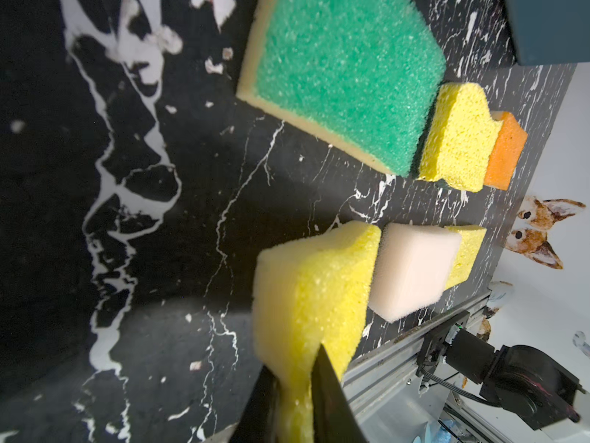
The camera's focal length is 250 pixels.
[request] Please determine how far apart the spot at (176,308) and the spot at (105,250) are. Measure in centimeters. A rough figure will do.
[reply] 4 centimeters
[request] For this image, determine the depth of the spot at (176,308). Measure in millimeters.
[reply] 109 millimeters
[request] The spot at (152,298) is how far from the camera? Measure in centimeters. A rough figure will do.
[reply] 10 centimeters
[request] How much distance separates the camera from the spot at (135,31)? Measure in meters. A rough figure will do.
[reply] 0.07 meters
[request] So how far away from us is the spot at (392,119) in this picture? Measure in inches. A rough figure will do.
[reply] 5 inches
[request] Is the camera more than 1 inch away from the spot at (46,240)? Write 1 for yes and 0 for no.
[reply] 1
